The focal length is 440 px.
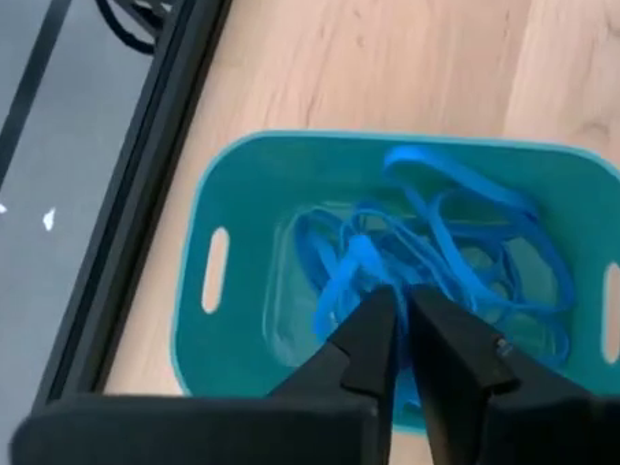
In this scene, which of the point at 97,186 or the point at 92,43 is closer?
the point at 97,186

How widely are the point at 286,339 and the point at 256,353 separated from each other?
0.017 meters

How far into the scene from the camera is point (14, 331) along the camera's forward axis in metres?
1.318

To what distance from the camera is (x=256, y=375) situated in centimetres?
18.5

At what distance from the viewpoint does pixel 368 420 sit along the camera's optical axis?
39 millimetres

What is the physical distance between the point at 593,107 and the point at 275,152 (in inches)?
5.78

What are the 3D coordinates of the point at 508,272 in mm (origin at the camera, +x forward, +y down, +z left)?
(184, 18, -86)

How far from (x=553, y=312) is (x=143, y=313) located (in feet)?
0.643

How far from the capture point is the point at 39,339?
127.7 centimetres

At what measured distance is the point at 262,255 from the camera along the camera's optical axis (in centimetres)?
20.6

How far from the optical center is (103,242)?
22.8cm

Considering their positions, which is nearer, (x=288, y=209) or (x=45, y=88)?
(x=288, y=209)

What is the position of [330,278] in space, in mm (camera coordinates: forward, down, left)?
(190, 20, -9)

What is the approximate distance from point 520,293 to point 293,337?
0.104 m

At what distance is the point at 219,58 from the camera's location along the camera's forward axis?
25.0 centimetres

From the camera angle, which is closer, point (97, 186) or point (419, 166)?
point (419, 166)

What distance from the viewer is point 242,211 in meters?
0.190

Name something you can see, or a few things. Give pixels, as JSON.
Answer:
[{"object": "blue band strand", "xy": [349, 268]}]
